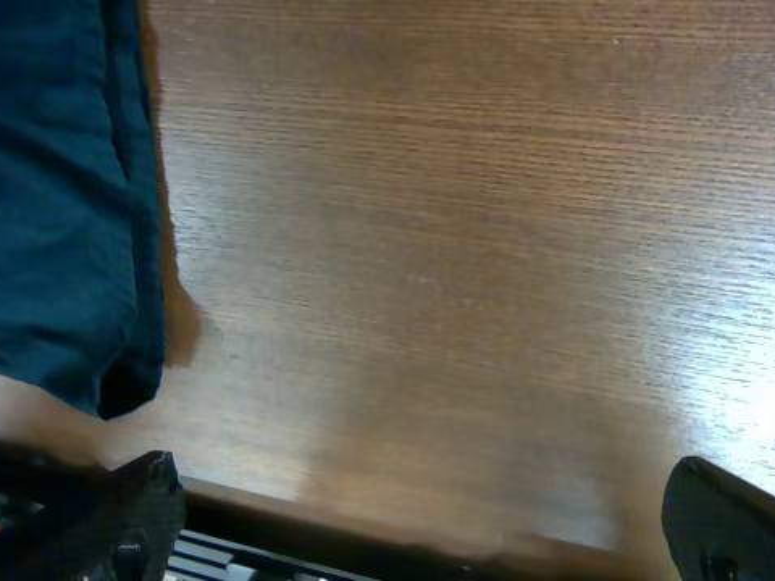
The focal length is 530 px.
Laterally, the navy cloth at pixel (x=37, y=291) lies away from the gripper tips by 0.205 m left.
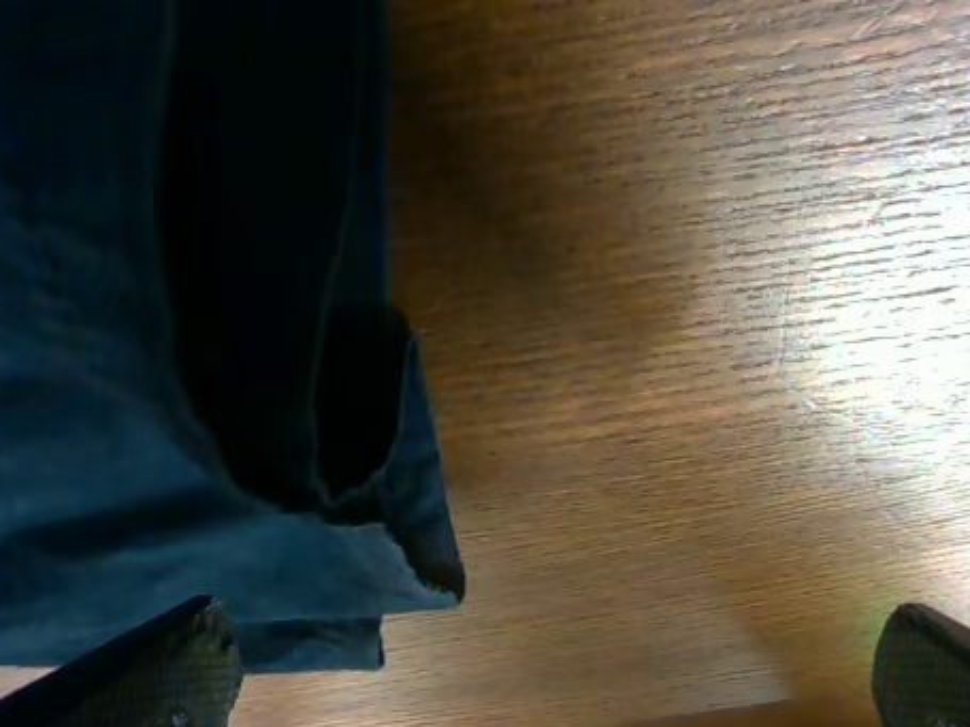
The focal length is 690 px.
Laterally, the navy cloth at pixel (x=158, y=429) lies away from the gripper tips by 0.072 m left.
